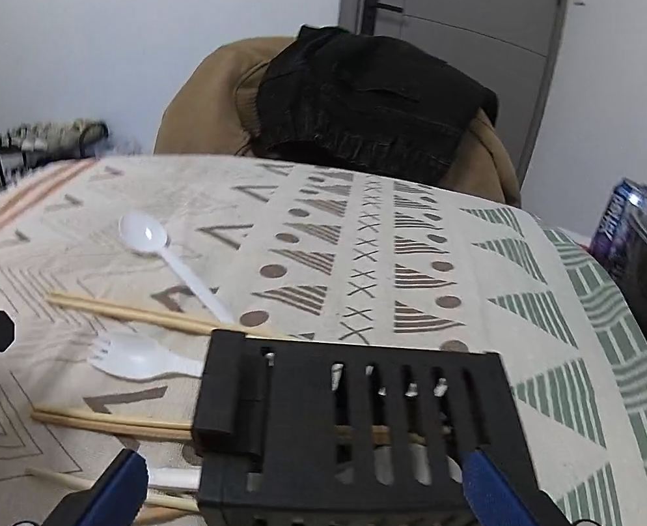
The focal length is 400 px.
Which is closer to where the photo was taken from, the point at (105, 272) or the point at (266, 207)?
point at (105, 272)

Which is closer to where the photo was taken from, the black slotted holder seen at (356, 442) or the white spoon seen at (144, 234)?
black slotted holder

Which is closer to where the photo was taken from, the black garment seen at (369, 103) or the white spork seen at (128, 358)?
white spork

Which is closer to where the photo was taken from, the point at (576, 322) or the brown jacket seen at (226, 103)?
point at (576, 322)

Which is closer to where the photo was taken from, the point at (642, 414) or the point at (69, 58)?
point at (642, 414)

